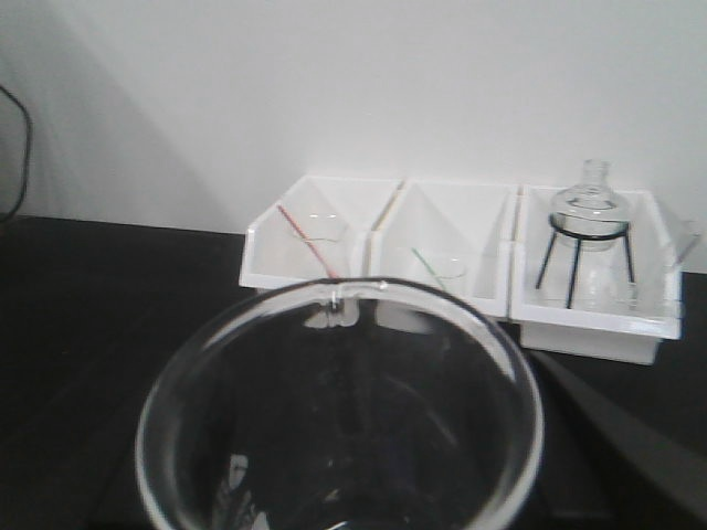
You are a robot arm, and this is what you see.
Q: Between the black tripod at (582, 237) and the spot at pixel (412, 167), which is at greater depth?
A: spot at pixel (412, 167)
